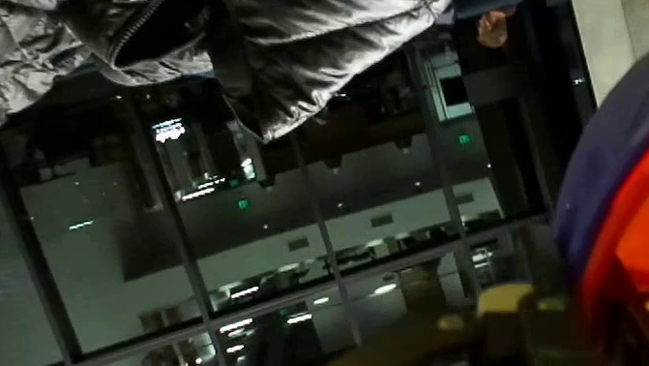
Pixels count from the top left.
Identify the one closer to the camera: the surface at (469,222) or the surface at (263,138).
the surface at (263,138)

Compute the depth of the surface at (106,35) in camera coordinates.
439 millimeters

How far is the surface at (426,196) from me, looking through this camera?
4726 millimeters

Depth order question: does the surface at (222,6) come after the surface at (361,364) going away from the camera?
yep

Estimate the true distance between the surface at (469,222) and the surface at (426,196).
344 millimeters

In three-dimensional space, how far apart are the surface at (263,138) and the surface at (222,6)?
91 millimeters

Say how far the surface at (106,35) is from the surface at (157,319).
4560 millimeters

